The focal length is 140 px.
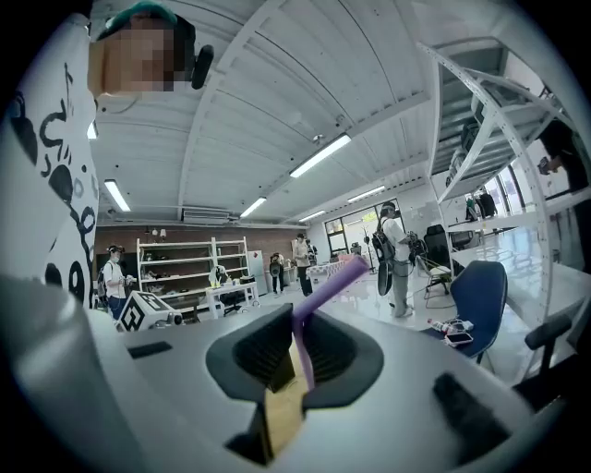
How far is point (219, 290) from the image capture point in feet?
6.613

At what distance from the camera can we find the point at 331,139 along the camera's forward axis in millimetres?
2175

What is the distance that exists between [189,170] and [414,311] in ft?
14.738

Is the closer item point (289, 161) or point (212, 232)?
point (289, 161)

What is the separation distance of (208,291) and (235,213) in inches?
119.37

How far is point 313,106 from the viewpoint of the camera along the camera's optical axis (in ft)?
4.940

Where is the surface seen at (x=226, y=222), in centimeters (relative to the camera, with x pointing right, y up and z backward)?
(-232.8, 44.6, -427.7)

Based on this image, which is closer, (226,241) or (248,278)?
(248,278)

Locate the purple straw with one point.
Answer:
[326, 286]

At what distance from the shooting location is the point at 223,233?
442.6cm

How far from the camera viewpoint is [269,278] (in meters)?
4.819

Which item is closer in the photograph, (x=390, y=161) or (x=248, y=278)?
(x=248, y=278)

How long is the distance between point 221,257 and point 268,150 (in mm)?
3296

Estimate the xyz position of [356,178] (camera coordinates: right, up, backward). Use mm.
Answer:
(1745, 1682, -3766)

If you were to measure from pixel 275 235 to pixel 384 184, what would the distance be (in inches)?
180.12

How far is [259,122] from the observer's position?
1.633 m

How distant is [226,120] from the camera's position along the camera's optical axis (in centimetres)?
146.1

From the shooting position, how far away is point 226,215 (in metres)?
4.039
